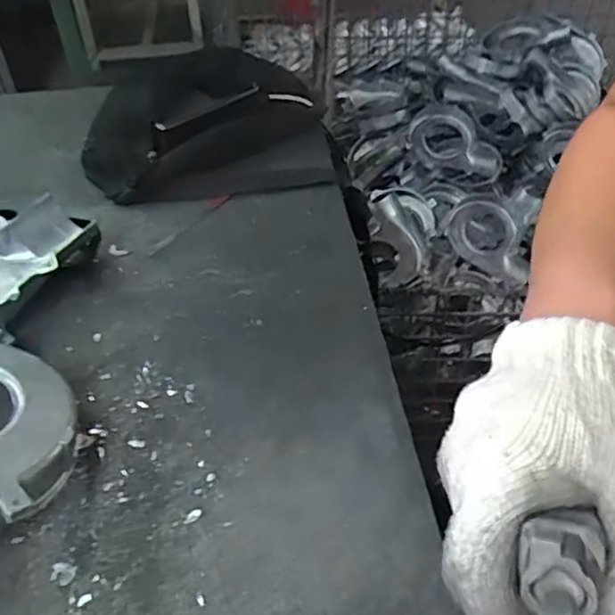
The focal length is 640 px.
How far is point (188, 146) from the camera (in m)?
0.666
